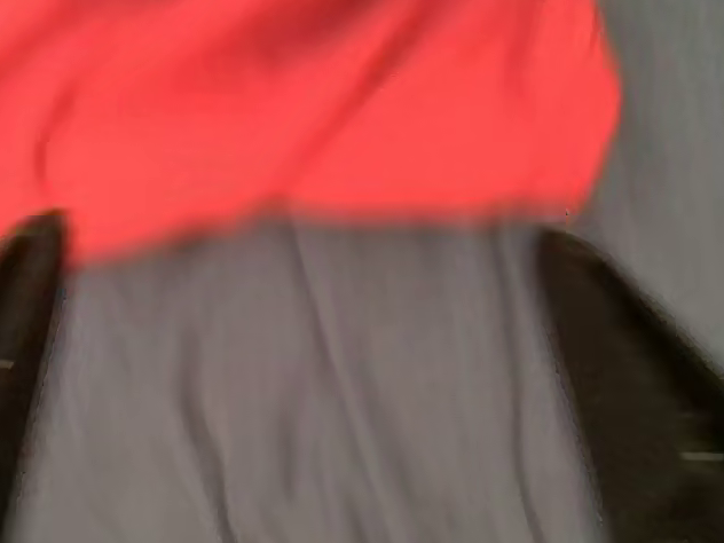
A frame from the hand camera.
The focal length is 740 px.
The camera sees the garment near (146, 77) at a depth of 22 centimeters.
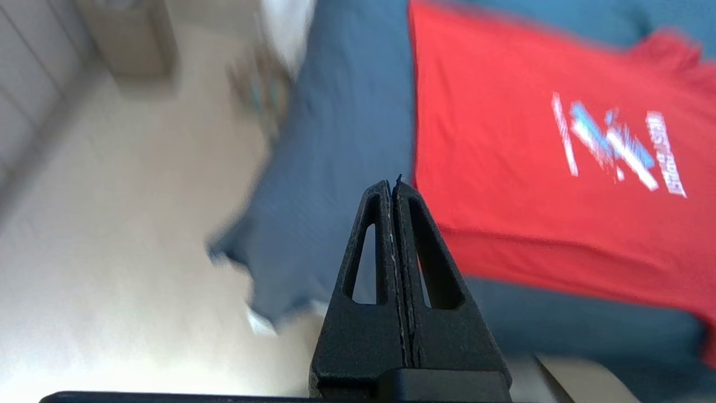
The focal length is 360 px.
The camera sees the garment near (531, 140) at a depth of 49 centimeters.
